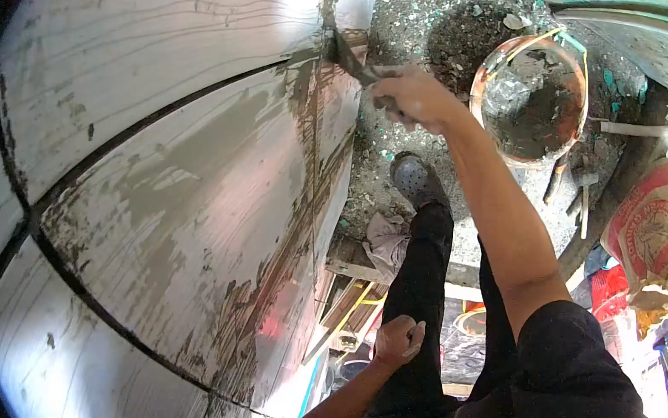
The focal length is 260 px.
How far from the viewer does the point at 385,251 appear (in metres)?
0.86

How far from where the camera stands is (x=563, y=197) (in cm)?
62.5

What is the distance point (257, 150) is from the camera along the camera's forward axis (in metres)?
0.24

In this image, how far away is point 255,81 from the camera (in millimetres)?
198

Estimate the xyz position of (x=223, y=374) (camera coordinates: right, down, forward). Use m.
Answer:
(-0.129, 0.180, 0.230)

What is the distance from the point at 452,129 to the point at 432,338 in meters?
0.43

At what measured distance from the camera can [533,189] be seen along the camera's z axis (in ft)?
2.16

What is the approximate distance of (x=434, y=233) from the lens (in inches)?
26.33

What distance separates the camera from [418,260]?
631mm

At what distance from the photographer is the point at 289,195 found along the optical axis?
0.36 m

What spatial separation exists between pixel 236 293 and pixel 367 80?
29.7 cm

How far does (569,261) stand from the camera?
678 mm

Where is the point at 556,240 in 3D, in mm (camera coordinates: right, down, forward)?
(834, 119, 719)

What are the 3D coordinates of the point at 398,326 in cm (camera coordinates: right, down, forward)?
(11.2, 21.1, 42.8)

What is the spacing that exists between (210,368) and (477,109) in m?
0.57
